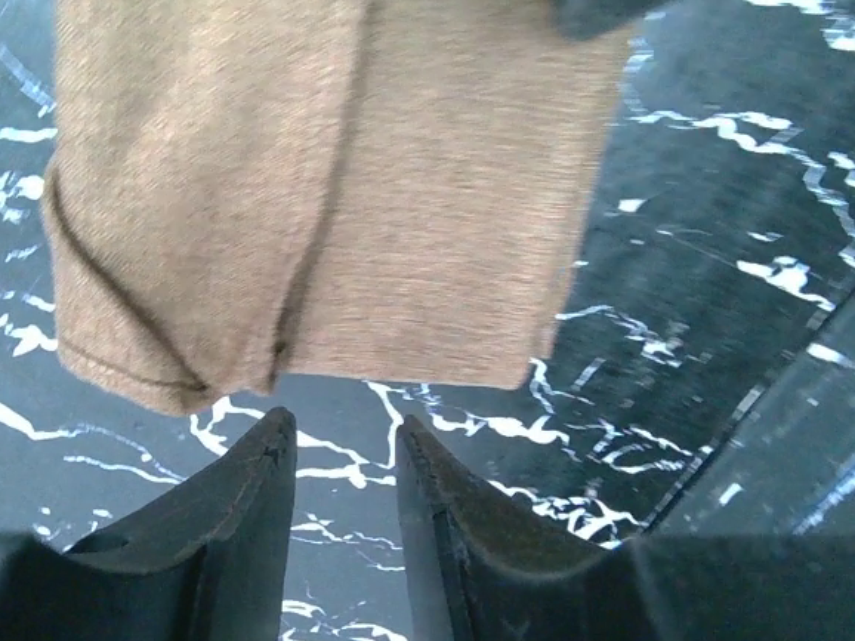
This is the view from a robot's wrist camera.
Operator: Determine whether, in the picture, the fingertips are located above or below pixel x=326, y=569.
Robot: above
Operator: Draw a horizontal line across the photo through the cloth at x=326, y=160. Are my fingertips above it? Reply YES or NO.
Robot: NO
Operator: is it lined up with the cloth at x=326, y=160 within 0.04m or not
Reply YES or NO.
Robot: YES
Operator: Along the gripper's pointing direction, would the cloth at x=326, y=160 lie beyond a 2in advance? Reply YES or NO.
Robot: YES
